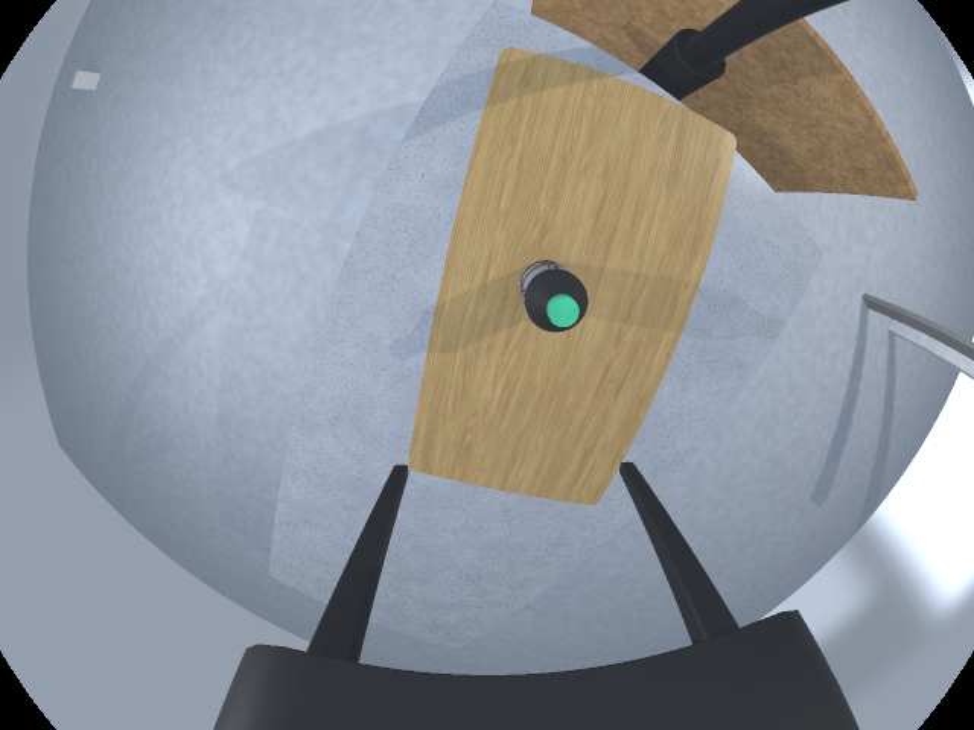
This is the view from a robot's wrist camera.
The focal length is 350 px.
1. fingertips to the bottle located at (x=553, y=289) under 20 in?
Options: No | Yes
Yes
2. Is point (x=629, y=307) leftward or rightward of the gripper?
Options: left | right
right
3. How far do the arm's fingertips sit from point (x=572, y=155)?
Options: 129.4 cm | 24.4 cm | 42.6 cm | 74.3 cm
42.6 cm
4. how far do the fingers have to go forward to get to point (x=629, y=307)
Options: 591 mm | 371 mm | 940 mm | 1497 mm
371 mm
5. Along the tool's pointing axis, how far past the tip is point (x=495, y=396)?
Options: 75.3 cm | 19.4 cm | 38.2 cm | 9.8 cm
38.2 cm
